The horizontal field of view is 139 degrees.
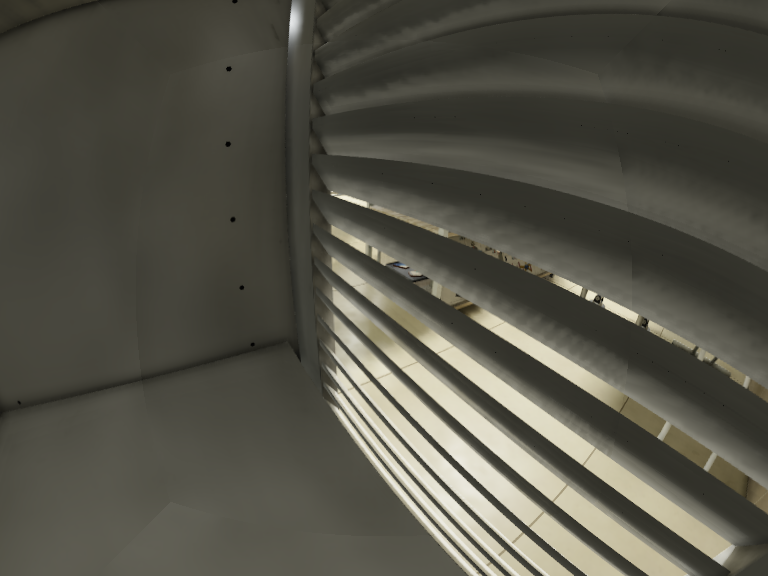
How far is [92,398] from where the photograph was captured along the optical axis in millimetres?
199

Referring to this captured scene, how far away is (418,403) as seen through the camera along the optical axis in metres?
0.841

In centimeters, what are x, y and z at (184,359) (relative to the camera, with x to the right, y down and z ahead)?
(-19.4, 7.0, 26.0)

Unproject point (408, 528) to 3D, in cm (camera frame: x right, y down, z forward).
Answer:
(1.5, 14.4, 15.1)

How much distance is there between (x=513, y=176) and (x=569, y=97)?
34mm

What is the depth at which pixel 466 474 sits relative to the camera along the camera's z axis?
13.4 cm

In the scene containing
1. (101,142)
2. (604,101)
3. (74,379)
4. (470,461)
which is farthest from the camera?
(470,461)

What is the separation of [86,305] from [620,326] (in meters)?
0.339

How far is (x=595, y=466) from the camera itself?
59.7 cm

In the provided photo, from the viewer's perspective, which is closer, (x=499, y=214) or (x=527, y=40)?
(x=527, y=40)

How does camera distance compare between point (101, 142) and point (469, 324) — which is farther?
point (101, 142)

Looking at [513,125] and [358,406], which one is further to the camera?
[358,406]

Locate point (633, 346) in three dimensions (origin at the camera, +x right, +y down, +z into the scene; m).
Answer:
(0.065, 0.015, 0.063)

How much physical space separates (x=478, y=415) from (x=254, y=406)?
0.719m

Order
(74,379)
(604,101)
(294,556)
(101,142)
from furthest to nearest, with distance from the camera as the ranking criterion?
(74,379), (101,142), (294,556), (604,101)

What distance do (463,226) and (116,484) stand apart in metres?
0.279

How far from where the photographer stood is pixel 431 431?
2.459 ft

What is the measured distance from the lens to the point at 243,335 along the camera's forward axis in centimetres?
28.9

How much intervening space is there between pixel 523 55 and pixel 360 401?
0.868 m

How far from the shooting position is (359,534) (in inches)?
5.75

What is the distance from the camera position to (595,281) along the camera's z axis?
0.261 feet

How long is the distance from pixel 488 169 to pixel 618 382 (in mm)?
85

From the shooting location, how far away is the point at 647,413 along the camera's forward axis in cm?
72.7
